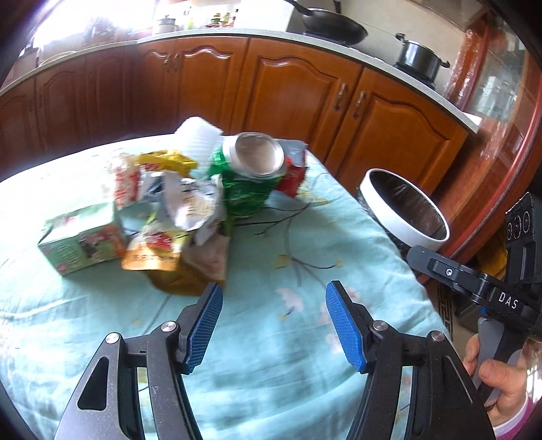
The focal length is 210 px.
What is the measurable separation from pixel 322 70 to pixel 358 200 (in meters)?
0.567

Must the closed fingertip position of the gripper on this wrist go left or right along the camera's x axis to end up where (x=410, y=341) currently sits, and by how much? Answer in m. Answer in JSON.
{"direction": "right", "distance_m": 0.056}

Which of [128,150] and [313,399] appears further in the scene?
[128,150]

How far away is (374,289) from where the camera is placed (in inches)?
7.77

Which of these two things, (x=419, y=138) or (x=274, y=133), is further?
(x=274, y=133)

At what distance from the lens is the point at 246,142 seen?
17.3 centimetres

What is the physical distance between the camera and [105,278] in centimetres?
13.5

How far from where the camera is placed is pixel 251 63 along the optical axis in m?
0.635

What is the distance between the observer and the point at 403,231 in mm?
269

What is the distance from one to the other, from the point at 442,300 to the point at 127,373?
1347 millimetres

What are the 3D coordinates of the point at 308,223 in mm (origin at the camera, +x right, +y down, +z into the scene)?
(39, -11, 245)

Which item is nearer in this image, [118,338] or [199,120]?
[118,338]

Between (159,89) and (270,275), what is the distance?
4.164 ft

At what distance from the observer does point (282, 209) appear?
0.821ft

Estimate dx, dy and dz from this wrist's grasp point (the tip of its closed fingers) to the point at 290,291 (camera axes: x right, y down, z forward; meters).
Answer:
(0.014, 0.017, 0.048)

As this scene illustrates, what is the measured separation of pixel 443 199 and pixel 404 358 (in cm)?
92.1

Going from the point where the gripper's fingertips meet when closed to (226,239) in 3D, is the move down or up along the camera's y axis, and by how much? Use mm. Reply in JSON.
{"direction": "up", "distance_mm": 28}

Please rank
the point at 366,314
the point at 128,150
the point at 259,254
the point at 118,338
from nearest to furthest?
the point at 118,338
the point at 366,314
the point at 259,254
the point at 128,150

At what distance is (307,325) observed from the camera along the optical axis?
159 mm

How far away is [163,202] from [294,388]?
169 mm

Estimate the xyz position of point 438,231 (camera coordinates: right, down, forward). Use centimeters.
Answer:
(33.0, -0.2, 32.5)

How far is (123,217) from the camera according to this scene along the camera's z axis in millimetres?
182

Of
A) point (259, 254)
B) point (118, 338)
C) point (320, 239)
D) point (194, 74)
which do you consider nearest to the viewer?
point (118, 338)

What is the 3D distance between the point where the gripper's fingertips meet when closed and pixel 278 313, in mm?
44

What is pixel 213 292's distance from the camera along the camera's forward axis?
0.330 feet

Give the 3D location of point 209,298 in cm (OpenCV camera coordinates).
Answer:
(-3.2, 3.3, 9.5)

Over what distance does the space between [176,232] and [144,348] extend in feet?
0.351
